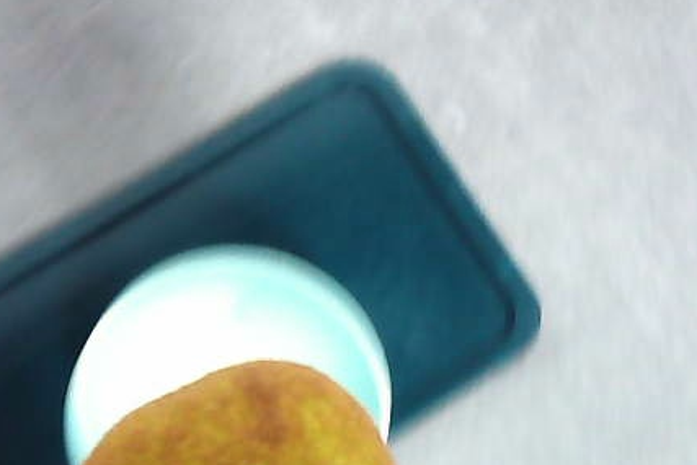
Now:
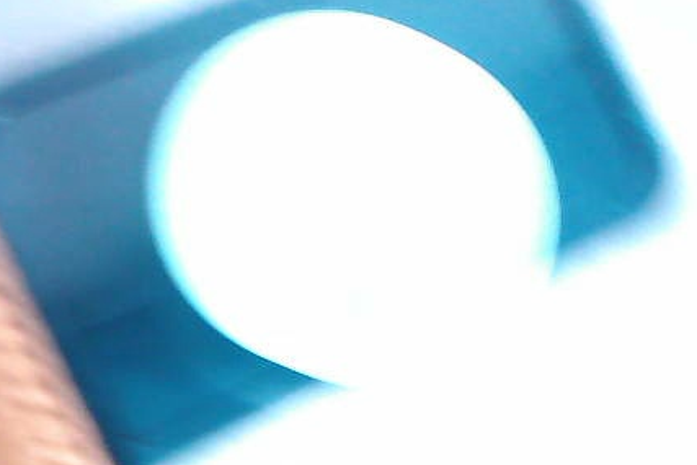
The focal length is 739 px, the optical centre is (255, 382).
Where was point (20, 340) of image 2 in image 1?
out of view
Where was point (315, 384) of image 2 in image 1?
out of view
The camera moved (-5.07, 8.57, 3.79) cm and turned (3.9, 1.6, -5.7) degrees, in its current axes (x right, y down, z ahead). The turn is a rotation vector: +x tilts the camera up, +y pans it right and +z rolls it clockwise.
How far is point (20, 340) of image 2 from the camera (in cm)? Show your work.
Same point in image 1: out of view, so can't triangulate
Estimated depth ≈ 21.9 cm
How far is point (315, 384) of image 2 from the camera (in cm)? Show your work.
Same point in image 1: out of view, so can't triangulate
Estimated depth ≈ 29.1 cm
